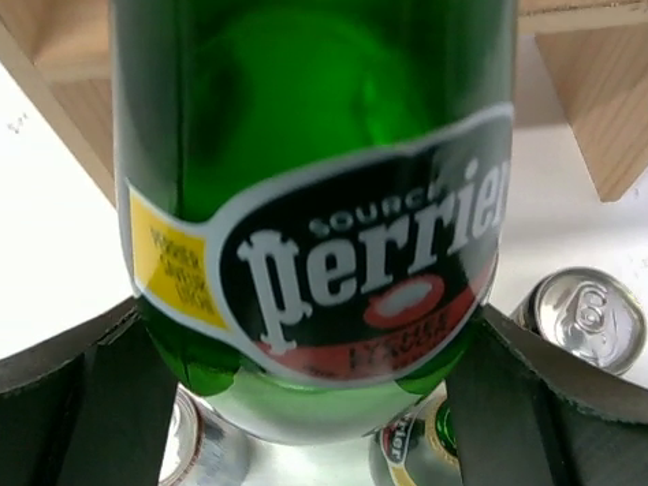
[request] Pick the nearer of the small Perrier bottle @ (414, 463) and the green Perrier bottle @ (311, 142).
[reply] the green Perrier bottle
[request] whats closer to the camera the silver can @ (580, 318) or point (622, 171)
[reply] the silver can @ (580, 318)
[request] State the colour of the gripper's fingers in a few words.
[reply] Dark grey or black
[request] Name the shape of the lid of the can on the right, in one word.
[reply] Round
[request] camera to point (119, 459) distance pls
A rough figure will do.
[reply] roughly 4 inches
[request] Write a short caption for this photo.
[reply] Gripper holding a Perrier bottle
